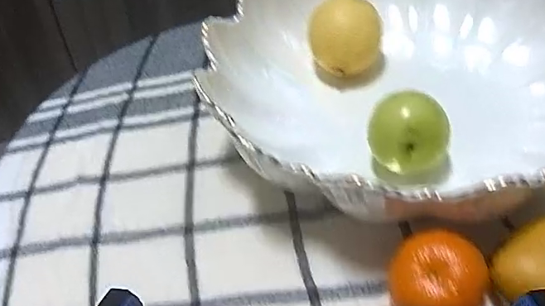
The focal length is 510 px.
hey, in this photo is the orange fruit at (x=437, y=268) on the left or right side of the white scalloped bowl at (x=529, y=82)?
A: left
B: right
A: left
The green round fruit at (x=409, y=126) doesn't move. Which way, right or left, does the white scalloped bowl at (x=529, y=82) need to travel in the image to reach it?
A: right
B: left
B: left
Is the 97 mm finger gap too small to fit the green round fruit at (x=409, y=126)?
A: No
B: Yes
A: No
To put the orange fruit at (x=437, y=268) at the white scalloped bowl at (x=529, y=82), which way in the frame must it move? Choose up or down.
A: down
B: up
B: up
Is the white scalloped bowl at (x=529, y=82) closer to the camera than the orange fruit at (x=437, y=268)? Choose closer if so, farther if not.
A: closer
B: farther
B: farther
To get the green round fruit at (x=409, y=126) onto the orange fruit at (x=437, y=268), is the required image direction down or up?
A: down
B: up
A: down
